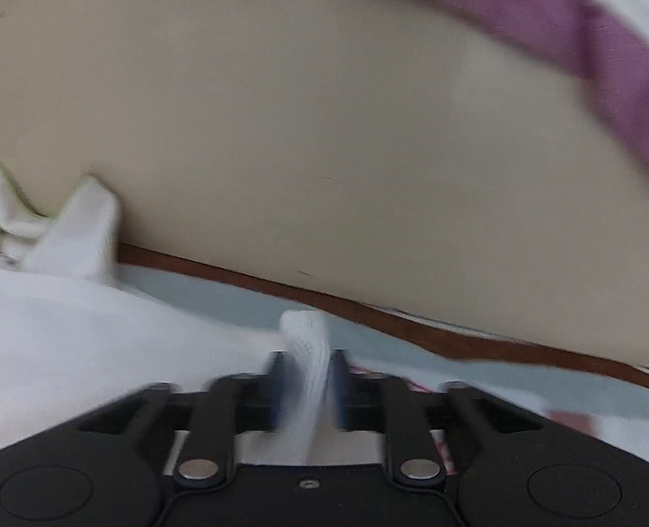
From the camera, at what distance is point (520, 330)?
23.1cm

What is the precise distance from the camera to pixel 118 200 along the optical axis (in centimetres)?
21.9

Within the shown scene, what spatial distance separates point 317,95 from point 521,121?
0.10 metres

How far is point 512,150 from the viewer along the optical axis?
0.529 ft

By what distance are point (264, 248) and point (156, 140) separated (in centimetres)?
9.1

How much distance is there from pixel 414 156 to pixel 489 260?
0.250ft

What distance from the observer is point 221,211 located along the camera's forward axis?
213mm

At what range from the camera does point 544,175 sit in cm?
16.5

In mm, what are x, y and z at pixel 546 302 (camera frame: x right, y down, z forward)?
(145, 24, 213)

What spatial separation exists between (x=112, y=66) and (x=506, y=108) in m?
0.20

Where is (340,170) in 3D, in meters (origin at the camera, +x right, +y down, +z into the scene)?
(0.008, -0.047, 0.186)

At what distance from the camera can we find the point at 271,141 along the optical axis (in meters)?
0.18

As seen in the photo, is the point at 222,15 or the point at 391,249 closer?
the point at 222,15

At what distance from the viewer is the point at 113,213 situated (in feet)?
0.68

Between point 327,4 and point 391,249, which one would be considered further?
point 391,249

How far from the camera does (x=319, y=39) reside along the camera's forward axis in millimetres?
146

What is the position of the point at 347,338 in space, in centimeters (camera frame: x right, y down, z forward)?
(1.4, 4.4, 21.5)

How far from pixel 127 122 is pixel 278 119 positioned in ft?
0.30

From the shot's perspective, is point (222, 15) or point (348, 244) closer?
point (222, 15)

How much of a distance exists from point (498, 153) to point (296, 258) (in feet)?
0.42

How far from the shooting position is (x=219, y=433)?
2.61 inches
